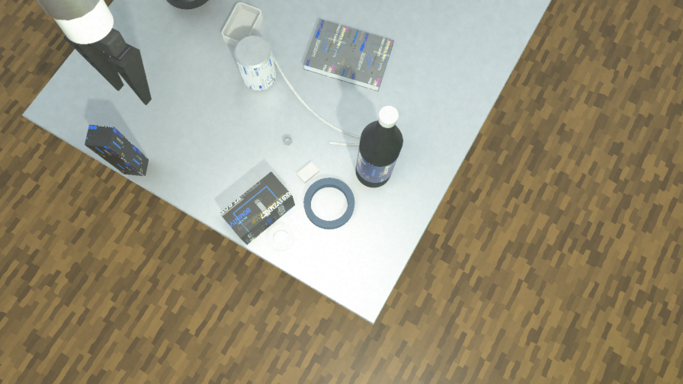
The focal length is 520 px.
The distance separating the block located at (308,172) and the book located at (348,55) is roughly 279 millimeters.
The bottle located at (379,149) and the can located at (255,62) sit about 333 millimeters from each other.
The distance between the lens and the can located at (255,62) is 1044 millimeters.
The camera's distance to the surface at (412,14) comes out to 1203 millimeters.
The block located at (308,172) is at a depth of 1091 millimeters.
